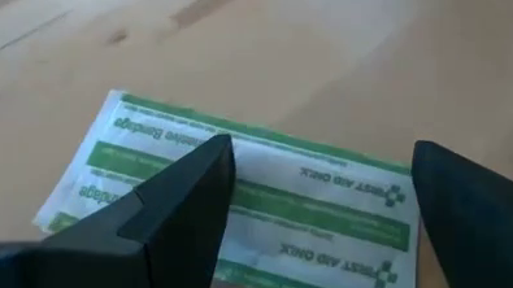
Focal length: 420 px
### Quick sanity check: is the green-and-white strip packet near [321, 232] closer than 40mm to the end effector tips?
Yes

